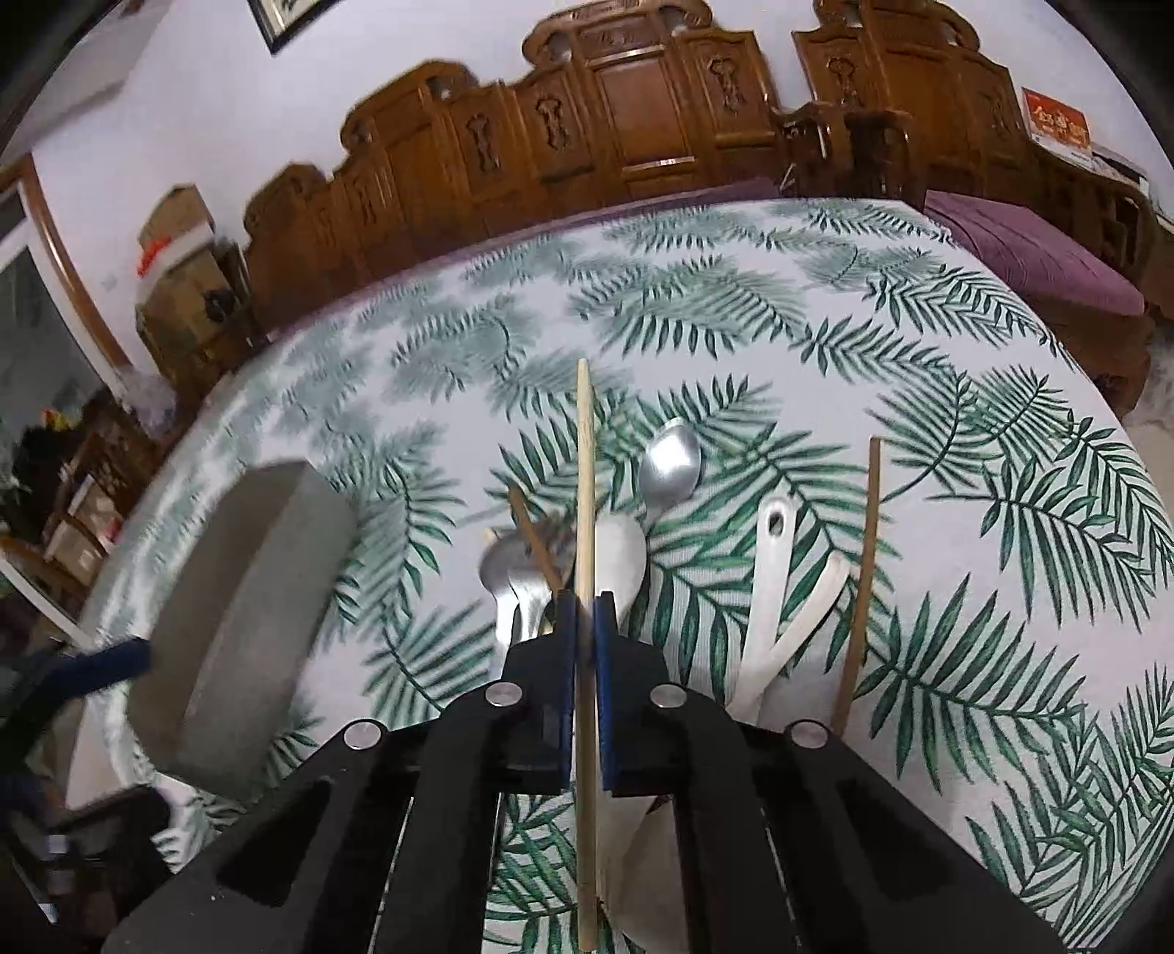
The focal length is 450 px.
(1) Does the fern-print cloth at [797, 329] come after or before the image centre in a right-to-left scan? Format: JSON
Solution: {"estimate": "before"}
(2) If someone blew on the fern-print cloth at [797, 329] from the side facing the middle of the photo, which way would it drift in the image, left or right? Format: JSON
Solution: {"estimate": "right"}
